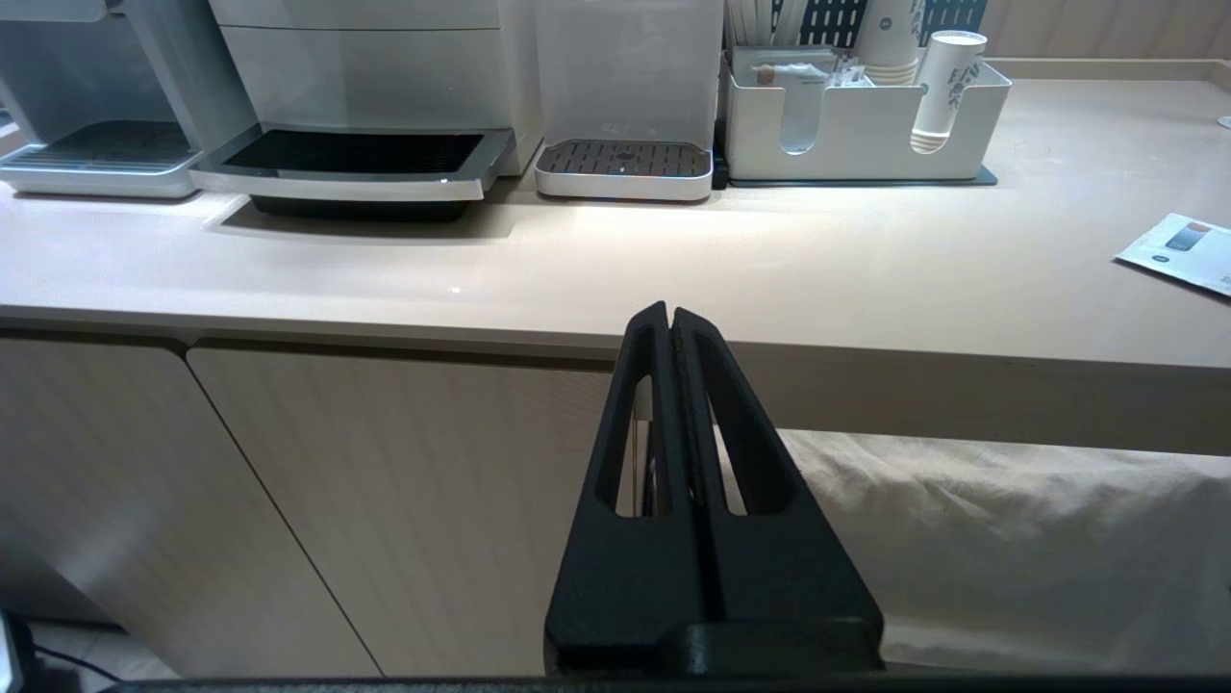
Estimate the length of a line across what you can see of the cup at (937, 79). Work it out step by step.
Real size ~ 4.9 cm
Edge pixels: (919, 75), (966, 87)
Size in pixels = sqrt((966 - 919)**2 + (87 - 75)**2) = 49 px
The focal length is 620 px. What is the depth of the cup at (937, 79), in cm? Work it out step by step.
Depth = focal length * real size / size in pixels = 620 * 4.9 / 49 = 62.0 cm
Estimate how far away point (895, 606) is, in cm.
81.5
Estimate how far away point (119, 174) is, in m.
0.68
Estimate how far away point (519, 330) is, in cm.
50.2
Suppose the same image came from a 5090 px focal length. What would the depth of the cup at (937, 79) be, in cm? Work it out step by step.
Depth = focal length * real size / size in pixels = 5090 * 4.9 / 49 = 509.0 cm
